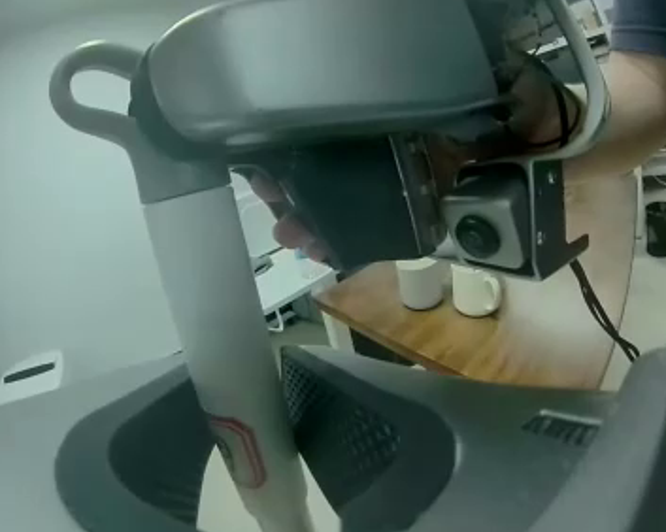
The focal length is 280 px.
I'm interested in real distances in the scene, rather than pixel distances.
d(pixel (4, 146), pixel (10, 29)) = 84 centimetres.
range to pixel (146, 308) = 154 centimetres.
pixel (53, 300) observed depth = 118 centimetres.
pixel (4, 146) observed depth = 81 centimetres.
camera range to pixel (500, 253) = 13 centimetres.
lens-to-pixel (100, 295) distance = 135 centimetres.
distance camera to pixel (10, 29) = 59 centimetres.
